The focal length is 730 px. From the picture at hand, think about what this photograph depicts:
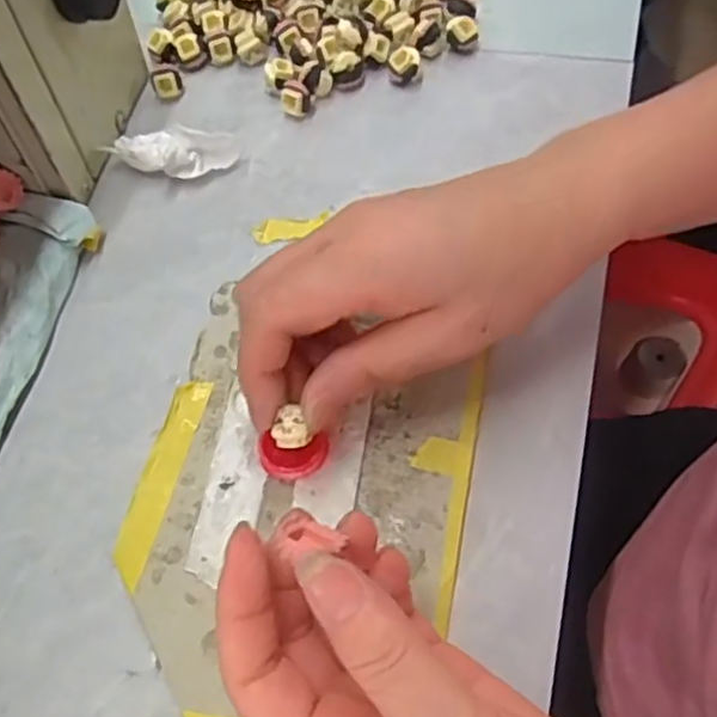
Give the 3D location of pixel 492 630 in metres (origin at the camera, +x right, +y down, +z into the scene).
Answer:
(0.048, 0.097, 0.257)

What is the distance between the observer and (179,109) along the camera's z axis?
1.313ft

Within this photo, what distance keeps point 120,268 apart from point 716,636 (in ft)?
1.044

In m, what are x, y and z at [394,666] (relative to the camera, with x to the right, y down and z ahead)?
(0.010, 0.080, 0.185)

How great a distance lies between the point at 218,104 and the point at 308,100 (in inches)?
2.09

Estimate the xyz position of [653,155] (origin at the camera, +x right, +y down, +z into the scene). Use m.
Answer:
(0.097, -0.066, 0.260)

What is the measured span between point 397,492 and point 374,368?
0.174ft

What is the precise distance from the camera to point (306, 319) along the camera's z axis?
24.7cm

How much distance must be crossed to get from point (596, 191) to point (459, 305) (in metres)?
0.058

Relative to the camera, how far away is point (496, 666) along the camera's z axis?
0.815 feet

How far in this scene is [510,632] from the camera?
0.843 feet

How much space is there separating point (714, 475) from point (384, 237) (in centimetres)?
27.6

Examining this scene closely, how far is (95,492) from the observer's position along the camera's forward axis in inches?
11.25

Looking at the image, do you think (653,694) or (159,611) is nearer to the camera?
(159,611)

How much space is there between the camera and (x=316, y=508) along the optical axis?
276 mm

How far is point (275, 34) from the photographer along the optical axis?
1.341 feet

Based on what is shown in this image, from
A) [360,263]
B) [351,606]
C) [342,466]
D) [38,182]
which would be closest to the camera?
[351,606]

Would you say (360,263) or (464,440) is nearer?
(360,263)

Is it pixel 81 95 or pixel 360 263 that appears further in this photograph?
pixel 81 95

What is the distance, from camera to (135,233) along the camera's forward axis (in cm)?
35.5

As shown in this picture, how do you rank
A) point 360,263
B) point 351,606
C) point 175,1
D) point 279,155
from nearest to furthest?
point 351,606, point 360,263, point 279,155, point 175,1

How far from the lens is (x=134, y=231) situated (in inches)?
14.01

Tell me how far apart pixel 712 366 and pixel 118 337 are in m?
0.731
